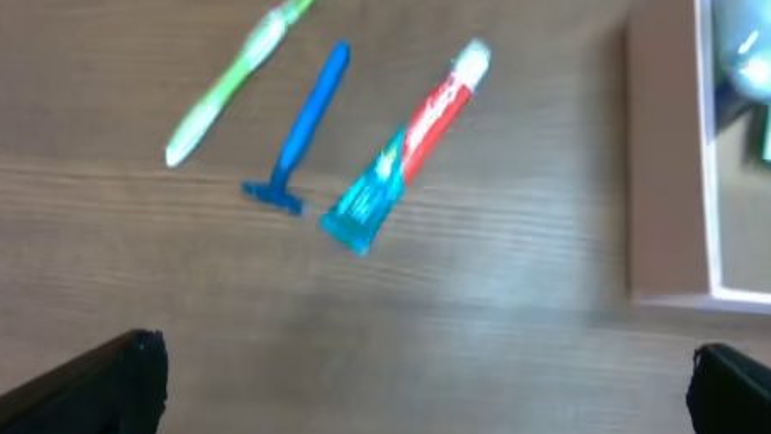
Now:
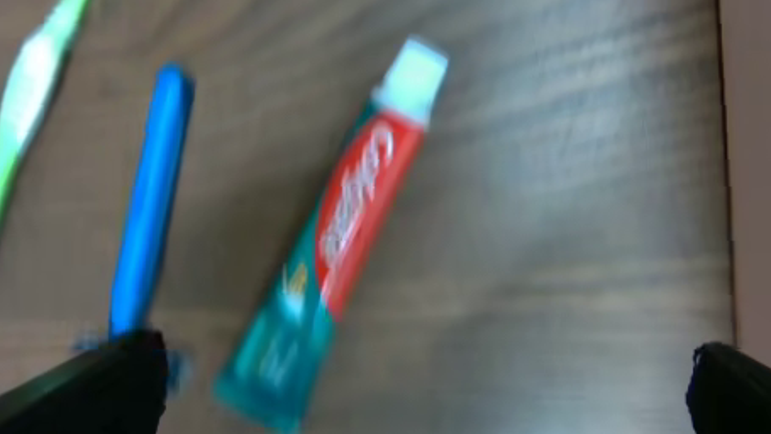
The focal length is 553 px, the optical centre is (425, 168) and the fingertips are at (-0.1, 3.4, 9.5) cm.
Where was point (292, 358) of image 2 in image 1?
[376, 201]
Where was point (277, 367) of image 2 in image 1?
[364, 207]
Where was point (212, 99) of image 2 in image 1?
[358, 70]
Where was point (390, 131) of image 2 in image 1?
[456, 86]
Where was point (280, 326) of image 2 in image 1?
[373, 182]
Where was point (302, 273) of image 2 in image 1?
[393, 153]
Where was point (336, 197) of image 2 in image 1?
[420, 116]
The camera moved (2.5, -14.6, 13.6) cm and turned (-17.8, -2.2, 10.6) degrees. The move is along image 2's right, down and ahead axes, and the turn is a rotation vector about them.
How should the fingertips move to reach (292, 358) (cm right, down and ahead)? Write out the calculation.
Match in image 1: (376, 201)
Lens distortion: small
With the camera's turn undone = (376, 201) rotated by (17.8, 2.2, -10.6) degrees = (387, 34)
Disparity in y = 34 - 358 = -324 px
Pixels from centre = 34 - 168 = -134 px
Depth = (focal length * move down - pixels from centre * move ahead) / disparity = (553 * (-14.6) - (-134) * 13.6) / (-324) = (-8073.8 - (-1822.4)) / (-324) = -6251.4 / (-324) = 19.3 cm
Right of the camera = (x - centre x) * depth / focal length = (292 - 425) * 19.3 / 553 = -4.6 cm
Down from the camera = (y - centre y) * depth / focal length = (358 - 168) * 19.3 / 553 = 6.6 cm
Offset = (right, down, depth) - fingertips = (-4.6, 6.6, 19.3) - (-0.1, 3.4, 9.5) = (-4.5, 3.2, 9.8) cm
Between the fingers? no
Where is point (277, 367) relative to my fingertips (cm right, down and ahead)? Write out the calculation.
Match in image 1: (364, 207)
Lens distortion: small
With the camera's turn undone = (364, 207) rotated by (17.8, 2.2, -10.6) degrees = (376, 43)
Disparity in y = 43 - 367 = -324 px
Pixels from centre = 43 - 168 = -125 px
Depth = (focal length * move down - pixels from centre * move ahead) / disparity = (553 * (-14.6) - (-125) * 13.6) / (-324) = (-8073.8 - (-1700)) / (-324) = -6373.8 / (-324) = 19.7 cm
Right of the camera = (x - centre x) * depth / focal length = (277 - 425) * 19.7 / 553 = -5.3 cm
Down from the camera = (y - centre y) * depth / focal length = (367 - 168) * 19.7 / 553 = 7.1 cm
Offset = (right, down, depth) - fingertips = (-5.3, 7.1, 19.7) - (-0.1, 3.4, 9.5) = (-5.2, 3.7, 10.2) cm
Between the fingers? no
